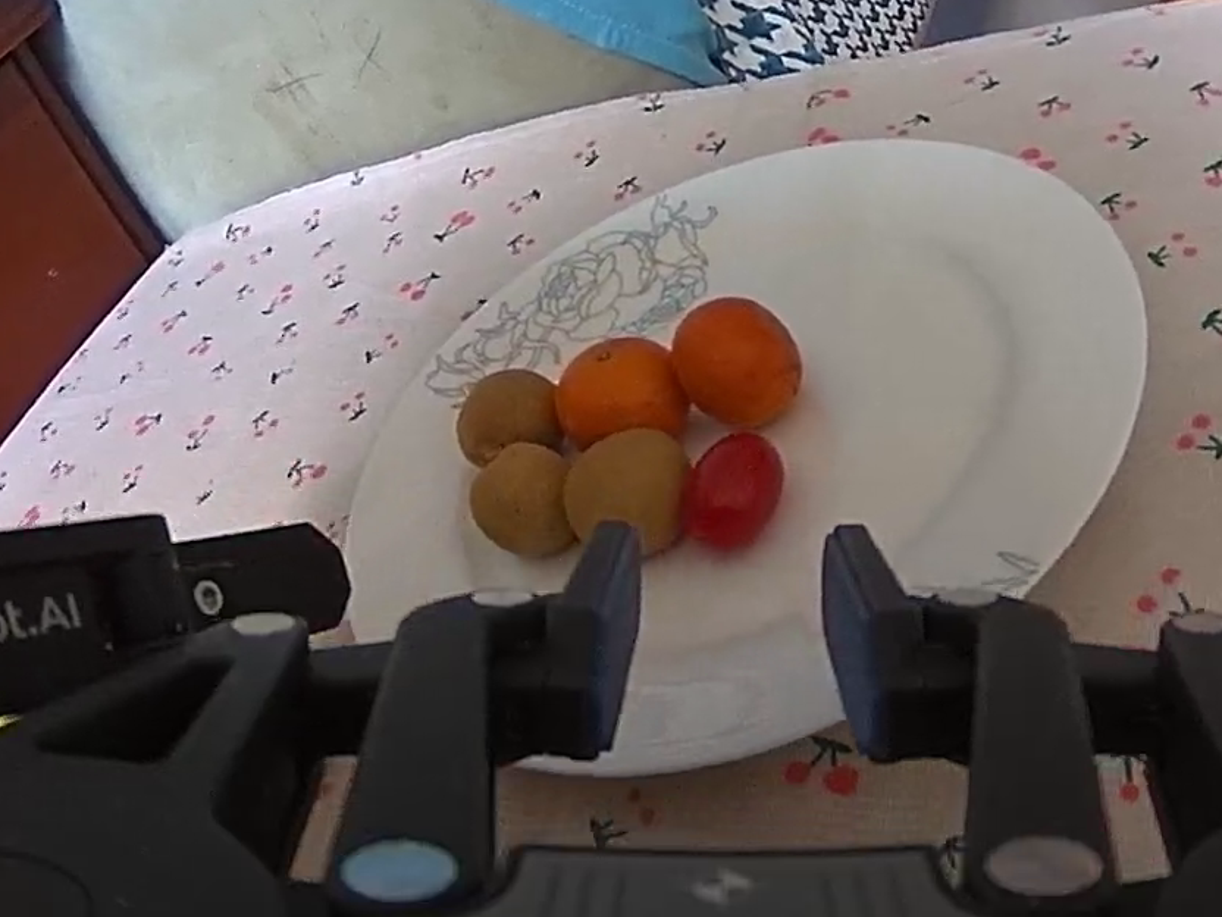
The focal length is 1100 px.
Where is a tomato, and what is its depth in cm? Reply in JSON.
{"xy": [736, 488], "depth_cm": 22.9}
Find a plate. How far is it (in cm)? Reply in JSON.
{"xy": [971, 304], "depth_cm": 26.4}
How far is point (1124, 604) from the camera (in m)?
0.192
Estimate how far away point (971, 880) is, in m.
0.056
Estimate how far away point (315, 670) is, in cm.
8.7
